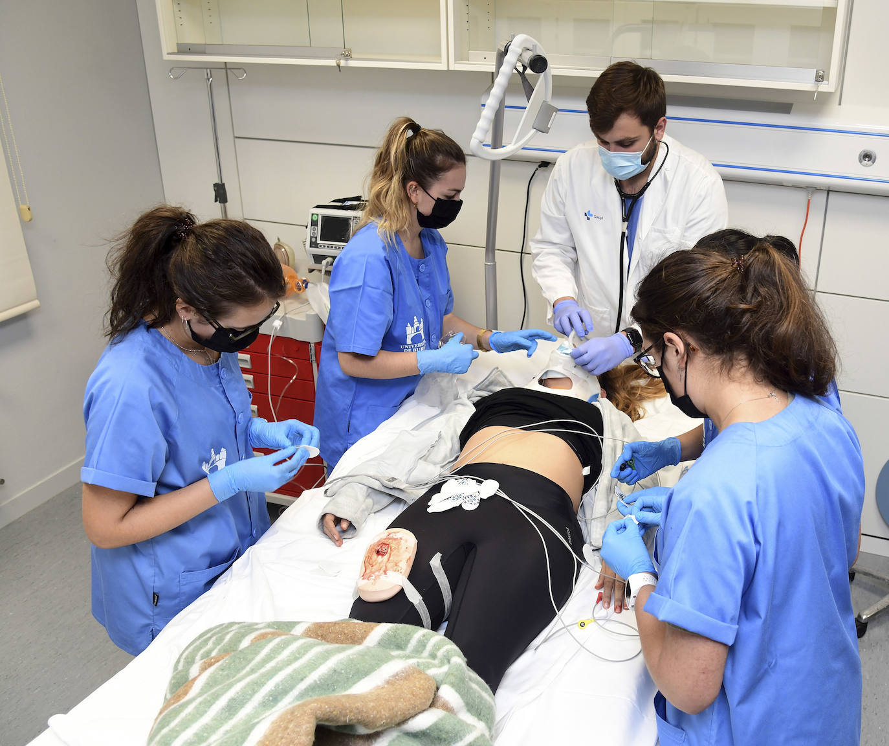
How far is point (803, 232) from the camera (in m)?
2.535
